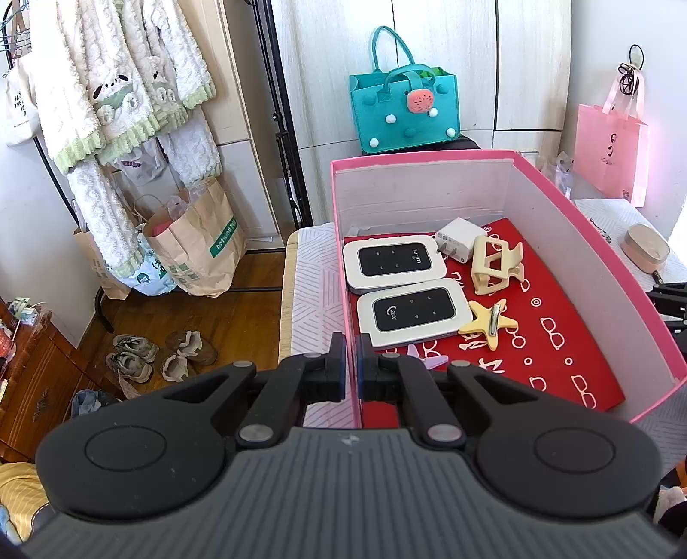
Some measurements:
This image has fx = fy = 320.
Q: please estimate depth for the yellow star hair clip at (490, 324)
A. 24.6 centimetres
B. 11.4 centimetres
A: A
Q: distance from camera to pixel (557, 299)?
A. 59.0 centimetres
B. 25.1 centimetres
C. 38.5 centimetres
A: B
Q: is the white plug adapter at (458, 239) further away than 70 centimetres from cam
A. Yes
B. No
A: B
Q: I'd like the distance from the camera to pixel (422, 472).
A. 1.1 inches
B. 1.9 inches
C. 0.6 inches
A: B
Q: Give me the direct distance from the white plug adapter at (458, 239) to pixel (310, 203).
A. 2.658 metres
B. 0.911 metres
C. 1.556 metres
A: B
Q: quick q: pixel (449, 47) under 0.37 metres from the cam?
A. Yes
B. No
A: B
